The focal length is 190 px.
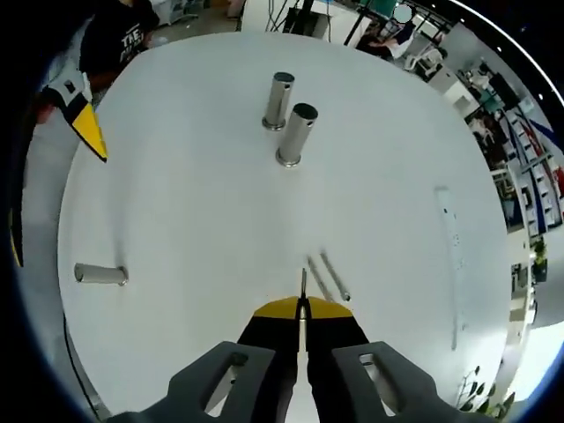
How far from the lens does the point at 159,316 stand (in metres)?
0.113

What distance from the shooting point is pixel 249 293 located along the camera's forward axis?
141 millimetres

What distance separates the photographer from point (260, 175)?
17.1cm

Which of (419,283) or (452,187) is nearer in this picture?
(419,283)

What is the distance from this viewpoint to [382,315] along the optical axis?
6.30 inches

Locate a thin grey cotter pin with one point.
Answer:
(304,283)

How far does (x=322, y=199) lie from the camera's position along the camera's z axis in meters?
0.179

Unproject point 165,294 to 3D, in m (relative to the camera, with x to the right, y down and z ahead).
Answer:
(-0.109, 0.067, 0.121)

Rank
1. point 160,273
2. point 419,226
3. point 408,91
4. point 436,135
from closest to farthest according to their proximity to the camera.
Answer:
point 160,273 → point 419,226 → point 436,135 → point 408,91

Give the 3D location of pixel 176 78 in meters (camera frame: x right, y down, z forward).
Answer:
(-0.179, -0.211, 0.186)

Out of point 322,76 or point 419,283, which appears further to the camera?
point 322,76

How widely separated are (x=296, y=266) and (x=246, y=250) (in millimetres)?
44

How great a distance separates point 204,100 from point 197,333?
0.836ft

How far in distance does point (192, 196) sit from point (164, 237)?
0.150 feet

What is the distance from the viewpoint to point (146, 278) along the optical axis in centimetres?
12.0

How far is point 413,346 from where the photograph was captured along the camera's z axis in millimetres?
155

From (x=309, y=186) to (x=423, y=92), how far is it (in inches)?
22.40

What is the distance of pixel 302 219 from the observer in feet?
0.554
